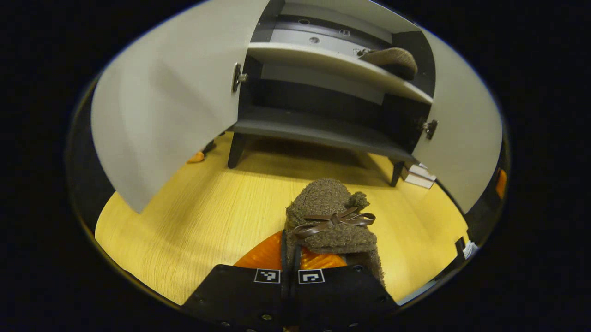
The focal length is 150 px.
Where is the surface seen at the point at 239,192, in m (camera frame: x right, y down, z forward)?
(-0.104, 0.053, 0.265)

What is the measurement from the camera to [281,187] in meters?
0.298

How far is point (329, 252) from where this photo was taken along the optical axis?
0.302 ft

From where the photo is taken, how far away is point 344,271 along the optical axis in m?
0.059

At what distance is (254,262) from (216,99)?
0.699 ft

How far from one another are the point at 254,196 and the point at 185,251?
0.171m

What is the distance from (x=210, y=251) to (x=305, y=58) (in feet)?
1.427

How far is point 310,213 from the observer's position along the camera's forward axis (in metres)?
0.139

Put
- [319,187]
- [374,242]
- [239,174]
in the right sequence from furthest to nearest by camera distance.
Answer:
[239,174]
[319,187]
[374,242]

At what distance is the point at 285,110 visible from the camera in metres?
0.448

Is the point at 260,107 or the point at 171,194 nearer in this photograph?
the point at 171,194

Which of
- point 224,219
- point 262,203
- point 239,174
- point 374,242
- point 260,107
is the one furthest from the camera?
point 260,107

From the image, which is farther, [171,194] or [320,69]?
[320,69]

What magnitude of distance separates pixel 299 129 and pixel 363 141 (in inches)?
5.69

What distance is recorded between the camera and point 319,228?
0.365 feet

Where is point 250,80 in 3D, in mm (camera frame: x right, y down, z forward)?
(-106, -238, 283)

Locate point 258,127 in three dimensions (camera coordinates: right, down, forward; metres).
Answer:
(-0.069, -0.088, 0.267)

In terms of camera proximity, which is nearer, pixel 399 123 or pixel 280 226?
pixel 280 226

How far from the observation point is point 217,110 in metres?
0.175

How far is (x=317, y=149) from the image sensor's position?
0.469 meters

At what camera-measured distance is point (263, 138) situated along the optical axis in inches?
18.55

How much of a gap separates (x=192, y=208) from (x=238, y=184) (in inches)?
4.37

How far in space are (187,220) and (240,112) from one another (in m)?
0.274
